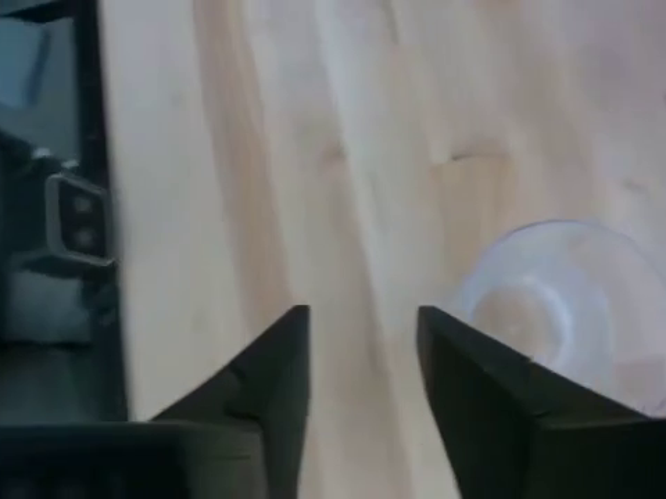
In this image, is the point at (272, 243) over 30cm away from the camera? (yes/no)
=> No.
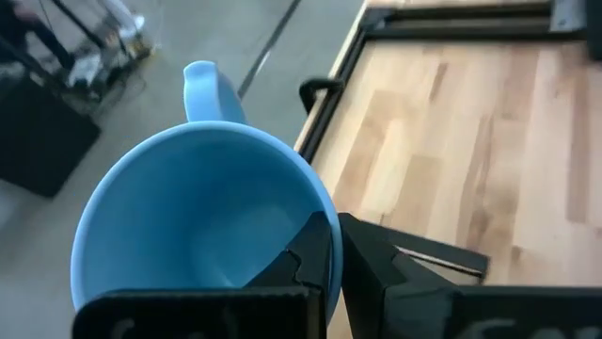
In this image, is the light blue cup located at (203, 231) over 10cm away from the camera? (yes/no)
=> Yes.
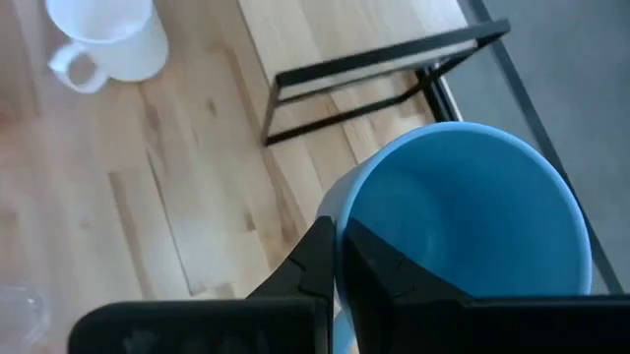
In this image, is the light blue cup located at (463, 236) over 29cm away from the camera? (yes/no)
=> No.
